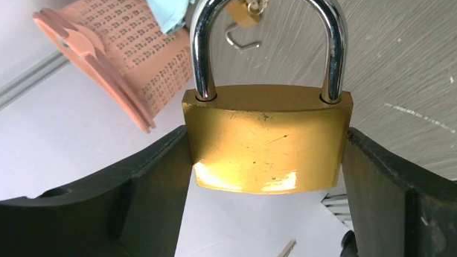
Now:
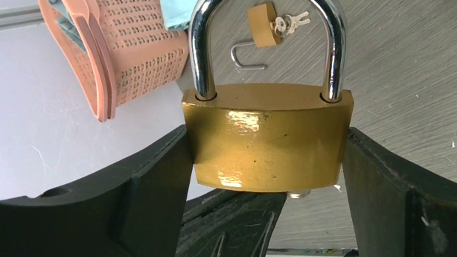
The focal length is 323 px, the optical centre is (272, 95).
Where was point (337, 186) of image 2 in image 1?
hidden
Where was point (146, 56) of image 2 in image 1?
[158, 67]
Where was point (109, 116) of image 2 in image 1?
[150, 127]
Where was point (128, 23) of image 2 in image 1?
[130, 42]
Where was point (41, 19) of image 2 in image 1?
[69, 59]
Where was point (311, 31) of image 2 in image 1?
[282, 1]
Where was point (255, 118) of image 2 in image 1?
moved
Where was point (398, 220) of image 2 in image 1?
on the gripper
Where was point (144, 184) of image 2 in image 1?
on the gripper
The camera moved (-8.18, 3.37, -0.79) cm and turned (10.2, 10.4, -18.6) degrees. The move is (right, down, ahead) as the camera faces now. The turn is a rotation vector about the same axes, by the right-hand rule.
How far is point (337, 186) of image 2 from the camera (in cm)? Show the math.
In image 1: hidden, so can't triangulate
Depth: about 45.9 cm
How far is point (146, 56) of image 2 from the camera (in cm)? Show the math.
In image 1: (158, 67)
Lens distortion: small
Corrected for the turn = (158, 67) rotated by (-10.2, -10.4, 18.6) degrees = (96, 76)
Disparity in x = 96 - 146 = -50 px
Pixels from centre = 96 - 272 = -176 px
Depth = (focal length * move right - pixels from centre * move ahead) / disparity = (323 * (-8.18) - (-176) * (-0.79)) / (-50) = (-2642.14 - 139.04) / (-50) = -2781.18 / (-50) = 55.6 cm
